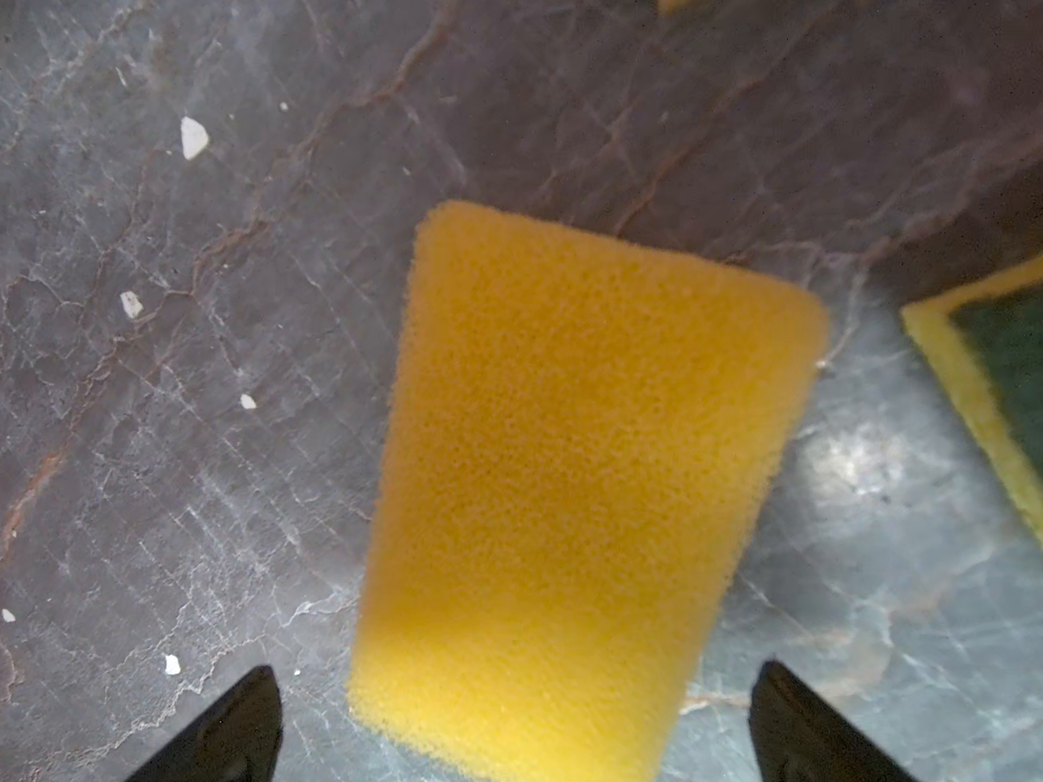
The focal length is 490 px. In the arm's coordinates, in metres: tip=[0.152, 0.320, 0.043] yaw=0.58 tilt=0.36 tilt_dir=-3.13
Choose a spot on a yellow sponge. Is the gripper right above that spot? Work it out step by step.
Yellow sponge: at (602, 383)
Spot straight below the gripper: (512, 673)
Error right in the picture ≈ 0.015 m
Error up in the picture ≈ 0.057 m
Picture right, in the arm's axes = (cos(yaw), sin(yaw)) = (cos(0.58), sin(0.58)) = (0.836, 0.548)
Picture up, in the arm's axes = (-sin(yaw), cos(yaw)) = (-0.548, 0.836)
Move = error right * picture right + error up * picture up = 0.015 * (0.836, 0.548) + 0.057 * (-0.548, 0.836) = (-0.019, 0.056) m
Goal = tip + move = (0.152, 0.320) + (-0.019, 0.056) = (0.133, 0.376) m
Length of the move = sqrt((-0.019)^2 + 0.056^2) = 0.059 m
Lined up (within 0.02 m)? 0.059 >= 0.02, so no
